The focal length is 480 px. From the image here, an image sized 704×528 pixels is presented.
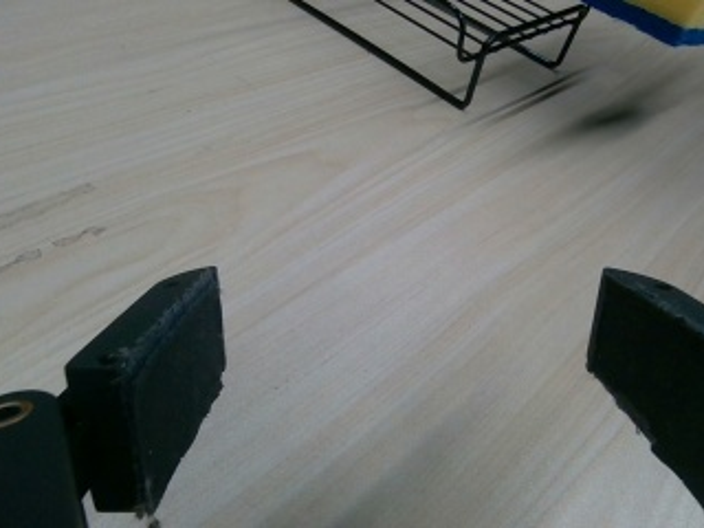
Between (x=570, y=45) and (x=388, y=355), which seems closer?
(x=388, y=355)

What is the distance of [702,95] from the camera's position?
1.112 feet

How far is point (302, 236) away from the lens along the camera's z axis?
0.21 m

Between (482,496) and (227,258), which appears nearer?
(482,496)

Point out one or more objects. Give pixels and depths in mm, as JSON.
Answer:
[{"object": "sponge", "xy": [669, 20], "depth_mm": 205}]

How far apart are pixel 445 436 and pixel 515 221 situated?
0.12m

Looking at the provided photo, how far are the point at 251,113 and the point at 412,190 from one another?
0.322 feet

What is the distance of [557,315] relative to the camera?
7.65 inches

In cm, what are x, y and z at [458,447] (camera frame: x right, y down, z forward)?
(3.5, 6.0, 15.5)

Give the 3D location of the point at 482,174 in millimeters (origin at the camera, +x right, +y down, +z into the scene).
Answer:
(69, -47, 248)

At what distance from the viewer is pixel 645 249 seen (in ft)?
0.74

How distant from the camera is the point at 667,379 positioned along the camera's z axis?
0.08 metres

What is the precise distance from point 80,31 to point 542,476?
33.9cm

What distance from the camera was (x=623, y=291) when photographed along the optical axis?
0.09 metres

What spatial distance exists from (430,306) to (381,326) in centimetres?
2.3

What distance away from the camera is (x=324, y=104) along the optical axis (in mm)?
272

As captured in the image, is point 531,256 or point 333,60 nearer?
point 531,256

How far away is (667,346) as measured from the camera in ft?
0.26
